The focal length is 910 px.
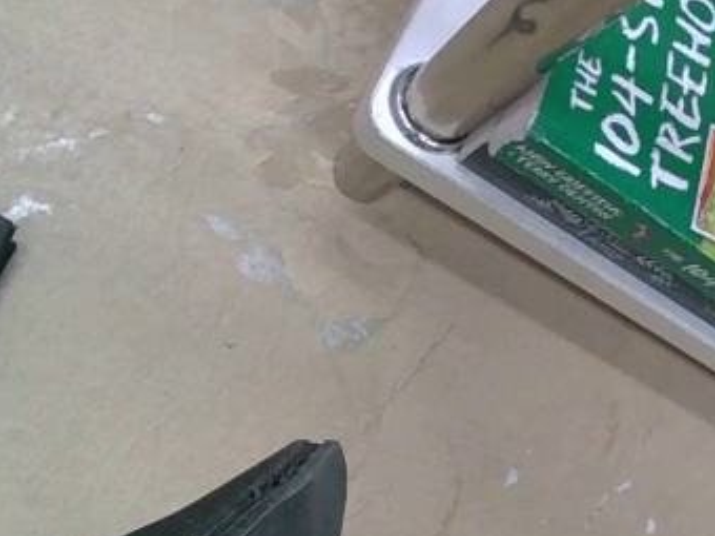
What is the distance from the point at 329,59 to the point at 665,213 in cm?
15.6

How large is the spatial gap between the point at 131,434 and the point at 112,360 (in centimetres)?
2.4

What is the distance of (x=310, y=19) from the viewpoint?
1.192 feet

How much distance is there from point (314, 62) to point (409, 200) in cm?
6.3

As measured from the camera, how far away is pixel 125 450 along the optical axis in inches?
12.01

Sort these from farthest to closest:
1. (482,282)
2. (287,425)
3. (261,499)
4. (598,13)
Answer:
1. (482,282)
2. (287,425)
3. (598,13)
4. (261,499)

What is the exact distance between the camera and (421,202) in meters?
0.36

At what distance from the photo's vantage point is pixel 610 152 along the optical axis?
0.26m

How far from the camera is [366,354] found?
34.0 centimetres

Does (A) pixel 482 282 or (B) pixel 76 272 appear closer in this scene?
(B) pixel 76 272

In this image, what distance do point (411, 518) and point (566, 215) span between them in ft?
0.41

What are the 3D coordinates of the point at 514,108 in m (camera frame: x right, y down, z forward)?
(0.046, -0.047, 0.265)

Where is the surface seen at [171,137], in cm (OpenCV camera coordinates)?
(-6.1, -4.4, 33.4)

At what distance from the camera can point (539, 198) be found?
28.7 centimetres

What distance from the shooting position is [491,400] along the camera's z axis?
13.89 inches

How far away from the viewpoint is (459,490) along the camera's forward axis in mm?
339

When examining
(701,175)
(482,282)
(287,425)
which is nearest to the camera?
(701,175)

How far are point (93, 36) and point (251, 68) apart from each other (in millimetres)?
51

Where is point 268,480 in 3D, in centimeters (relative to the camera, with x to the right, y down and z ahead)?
(-1.1, 2.8, 12.4)

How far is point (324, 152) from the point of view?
1.158 feet

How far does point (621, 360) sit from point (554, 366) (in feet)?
0.12

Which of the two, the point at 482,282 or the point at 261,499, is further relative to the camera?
the point at 482,282

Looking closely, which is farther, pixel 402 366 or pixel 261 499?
pixel 402 366
